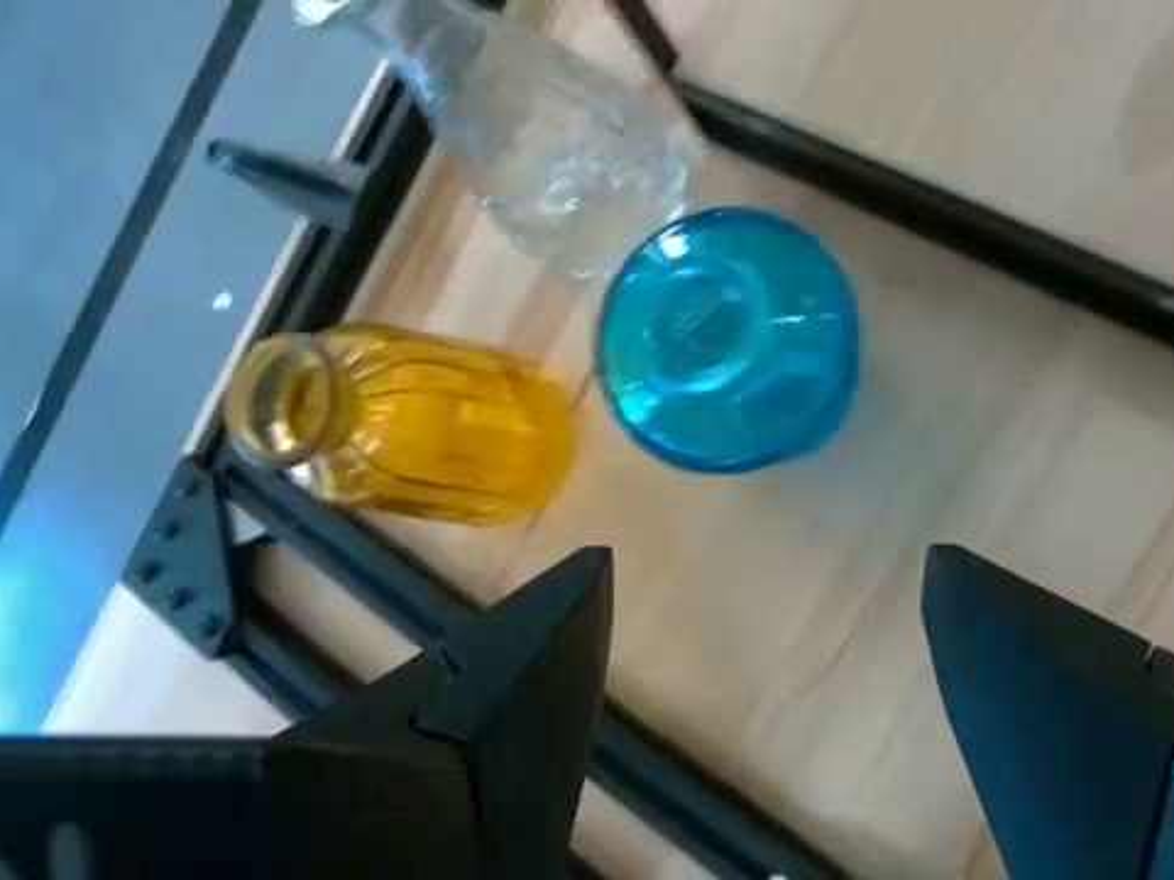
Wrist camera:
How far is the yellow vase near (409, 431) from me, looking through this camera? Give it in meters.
0.221 meters.
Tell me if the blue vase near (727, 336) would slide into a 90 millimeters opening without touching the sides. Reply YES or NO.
YES.
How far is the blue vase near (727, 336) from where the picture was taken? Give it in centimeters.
18.7 centimeters.
